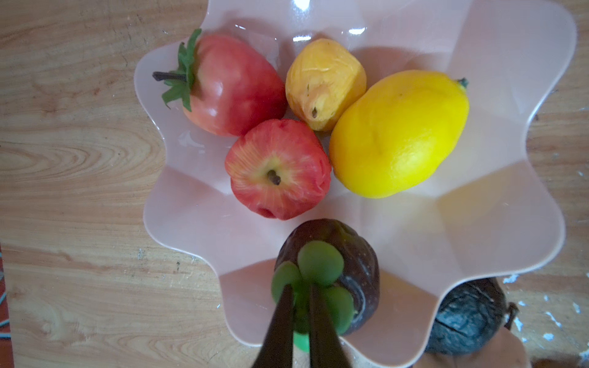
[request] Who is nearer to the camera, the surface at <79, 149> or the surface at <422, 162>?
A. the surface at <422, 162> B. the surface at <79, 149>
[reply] A. the surface at <422, 162>
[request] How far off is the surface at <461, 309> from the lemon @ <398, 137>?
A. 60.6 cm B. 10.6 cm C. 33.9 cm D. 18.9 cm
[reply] B. 10.6 cm
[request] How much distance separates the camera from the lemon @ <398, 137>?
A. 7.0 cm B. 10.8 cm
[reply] B. 10.8 cm
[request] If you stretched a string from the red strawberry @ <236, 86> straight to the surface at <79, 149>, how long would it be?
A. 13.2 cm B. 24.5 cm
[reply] B. 24.5 cm
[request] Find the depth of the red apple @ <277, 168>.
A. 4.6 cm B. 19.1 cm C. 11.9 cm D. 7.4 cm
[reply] C. 11.9 cm
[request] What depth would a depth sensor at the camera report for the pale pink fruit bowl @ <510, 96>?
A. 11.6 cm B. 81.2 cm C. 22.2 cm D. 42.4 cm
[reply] A. 11.6 cm
